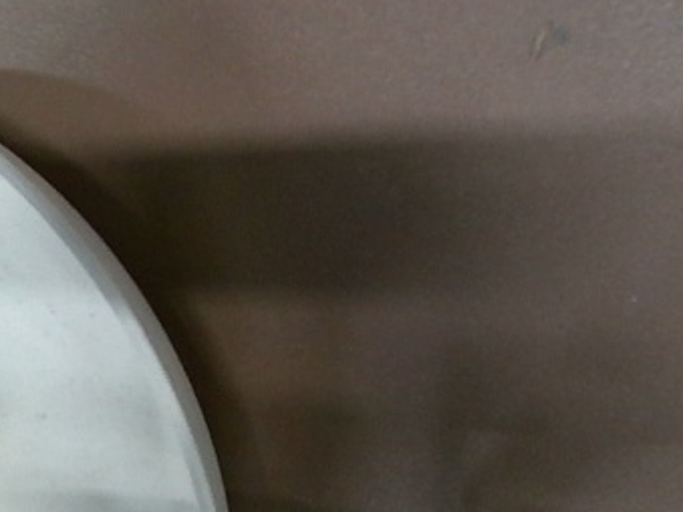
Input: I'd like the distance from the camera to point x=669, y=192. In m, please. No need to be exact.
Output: 0.13 m.
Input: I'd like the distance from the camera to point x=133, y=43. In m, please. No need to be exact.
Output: 0.16 m.
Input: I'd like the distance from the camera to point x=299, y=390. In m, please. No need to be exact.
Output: 0.16 m.
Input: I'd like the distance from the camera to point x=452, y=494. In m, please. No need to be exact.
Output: 0.15 m.
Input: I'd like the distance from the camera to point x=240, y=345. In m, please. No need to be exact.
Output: 0.16 m.
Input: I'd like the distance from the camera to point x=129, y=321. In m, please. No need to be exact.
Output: 0.15 m.
